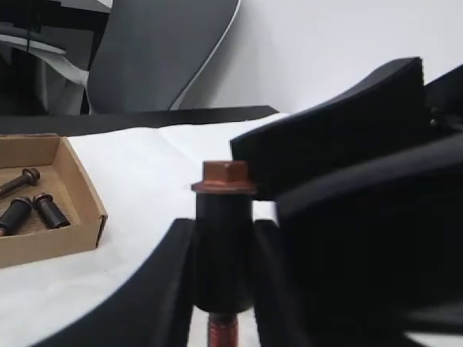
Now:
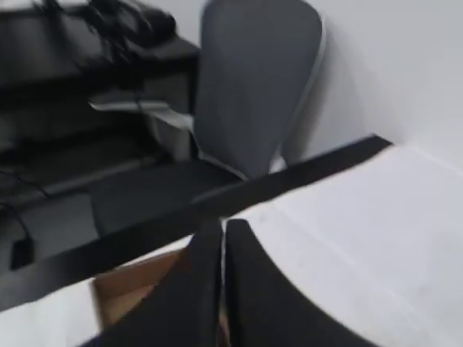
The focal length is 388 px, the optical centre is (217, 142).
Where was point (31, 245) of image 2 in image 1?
out of view
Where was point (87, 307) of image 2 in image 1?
out of view
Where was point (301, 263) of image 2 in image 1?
[175, 179]
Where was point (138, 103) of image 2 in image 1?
[29, 41]
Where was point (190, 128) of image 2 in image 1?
[84, 82]
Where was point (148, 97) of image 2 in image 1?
[43, 40]
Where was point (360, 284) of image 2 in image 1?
hidden
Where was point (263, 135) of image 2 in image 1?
[162, 92]
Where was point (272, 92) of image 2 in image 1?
[178, 48]
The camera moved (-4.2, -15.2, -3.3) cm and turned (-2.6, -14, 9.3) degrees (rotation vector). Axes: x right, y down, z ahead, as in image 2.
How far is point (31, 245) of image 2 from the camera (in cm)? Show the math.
Match in image 1: out of view, so can't triangulate
Depth by eye ≈ 159.3 cm
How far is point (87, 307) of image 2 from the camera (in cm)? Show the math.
Match in image 1: out of view, so can't triangulate
Depth by eye ≈ 49.7 cm
